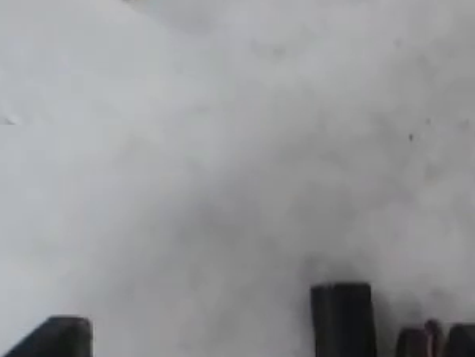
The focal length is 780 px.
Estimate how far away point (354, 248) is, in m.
0.243
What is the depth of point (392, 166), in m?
0.250
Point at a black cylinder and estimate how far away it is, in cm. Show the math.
Location: (340, 304)
Endpoints: (315, 346), (377, 341)
Size in pixels = √((377 − 315)² + (346 − 341)²) = 62 px
Actual size ≈ 1.8 cm
Distance = focal length × actual size ÷ size in pixels = 780 × 1.8 ÷ 62 = 22.6 cm
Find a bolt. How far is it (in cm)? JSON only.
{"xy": [420, 343], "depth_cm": 22.6}
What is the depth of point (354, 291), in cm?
22.6
